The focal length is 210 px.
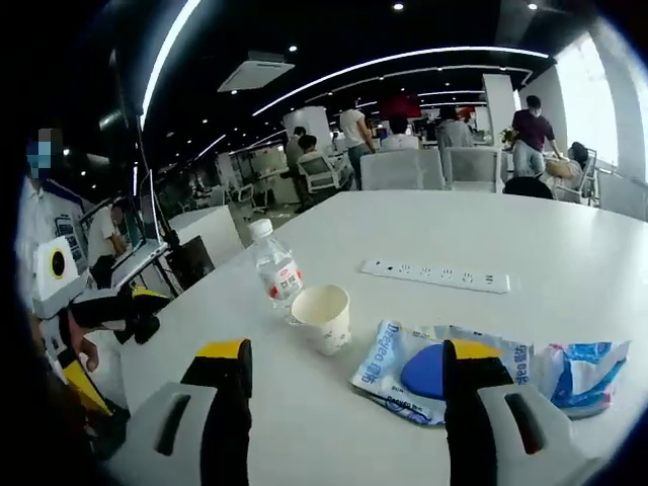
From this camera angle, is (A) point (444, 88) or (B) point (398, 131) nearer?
(B) point (398, 131)

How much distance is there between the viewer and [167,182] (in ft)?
13.081

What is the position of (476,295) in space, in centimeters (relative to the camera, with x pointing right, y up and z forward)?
(22.8, -8.0, 30.8)

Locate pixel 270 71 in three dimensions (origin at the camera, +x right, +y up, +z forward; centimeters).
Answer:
(-106.8, 265.5, 227.2)

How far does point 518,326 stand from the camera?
0.223 meters

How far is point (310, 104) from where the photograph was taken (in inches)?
193.23

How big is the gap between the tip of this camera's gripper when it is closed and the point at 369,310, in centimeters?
22.4

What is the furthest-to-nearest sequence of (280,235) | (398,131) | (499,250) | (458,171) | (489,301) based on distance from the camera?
(398,131), (458,171), (280,235), (499,250), (489,301)

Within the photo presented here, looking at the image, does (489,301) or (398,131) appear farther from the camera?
(398,131)

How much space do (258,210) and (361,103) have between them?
3760 mm

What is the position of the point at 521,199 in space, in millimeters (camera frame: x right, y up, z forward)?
(708, 191, 611)

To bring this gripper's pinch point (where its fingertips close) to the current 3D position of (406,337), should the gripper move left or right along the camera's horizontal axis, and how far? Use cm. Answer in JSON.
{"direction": "right", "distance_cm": 7.4}

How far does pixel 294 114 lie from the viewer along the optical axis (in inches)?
188.95

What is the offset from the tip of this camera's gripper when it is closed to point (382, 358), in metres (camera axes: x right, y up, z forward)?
(0.039, -0.083, 0.113)

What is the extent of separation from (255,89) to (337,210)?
4.236m

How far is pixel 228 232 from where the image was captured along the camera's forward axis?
1.911 meters

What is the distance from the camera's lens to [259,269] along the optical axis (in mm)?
292

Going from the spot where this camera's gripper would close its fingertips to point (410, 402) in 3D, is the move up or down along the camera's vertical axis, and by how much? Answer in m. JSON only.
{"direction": "down", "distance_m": 0.117}

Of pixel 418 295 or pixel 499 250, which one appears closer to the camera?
pixel 418 295

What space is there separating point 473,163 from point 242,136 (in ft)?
19.512

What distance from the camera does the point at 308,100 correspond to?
472.6 centimetres

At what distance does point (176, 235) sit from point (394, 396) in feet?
2.990

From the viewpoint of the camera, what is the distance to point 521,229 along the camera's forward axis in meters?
0.441

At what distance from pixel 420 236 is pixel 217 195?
108.57 inches

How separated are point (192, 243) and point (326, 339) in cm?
198.0

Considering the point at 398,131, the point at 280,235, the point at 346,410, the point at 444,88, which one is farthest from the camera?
the point at 444,88

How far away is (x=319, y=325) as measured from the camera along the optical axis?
234mm
